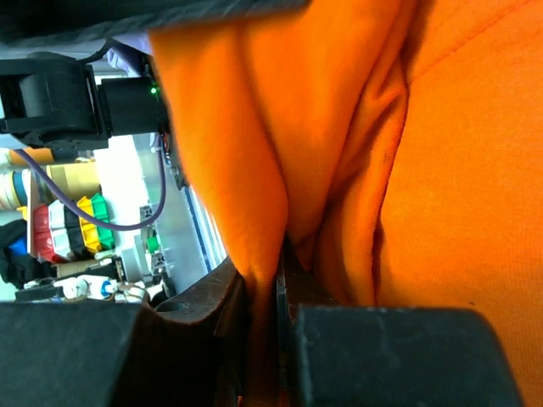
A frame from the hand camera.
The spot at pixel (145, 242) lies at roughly 94.4 centimeters from the camera.
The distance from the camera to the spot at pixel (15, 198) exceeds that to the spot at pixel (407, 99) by 202.8 centimeters.
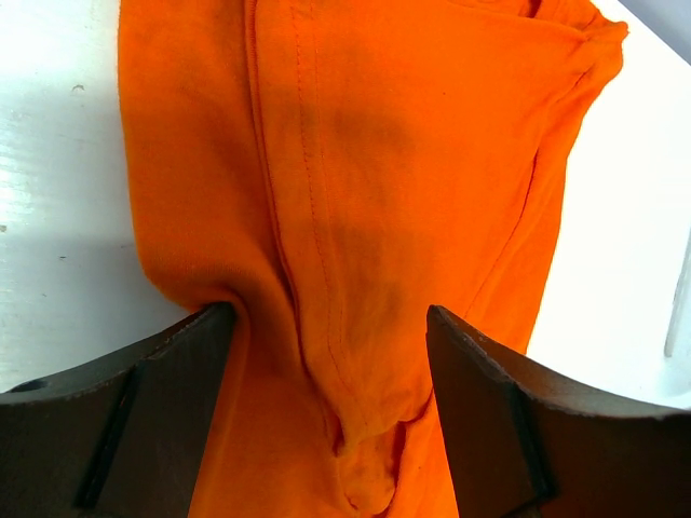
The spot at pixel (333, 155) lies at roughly 15.9 centimeters from the camera.
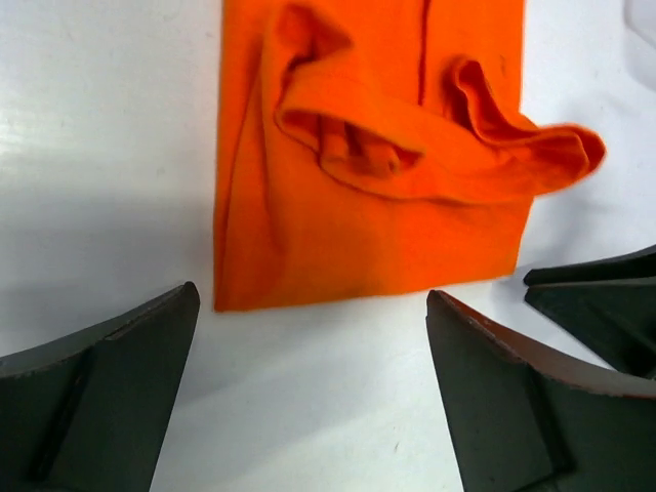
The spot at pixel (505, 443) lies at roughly 8.3 centimeters from the camera.
